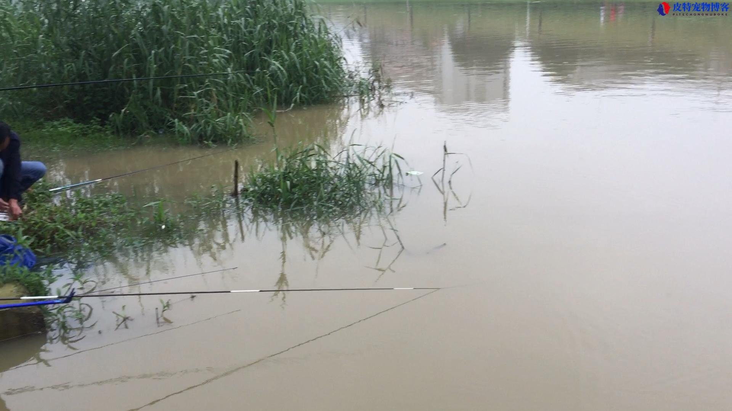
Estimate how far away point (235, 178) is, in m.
4.883
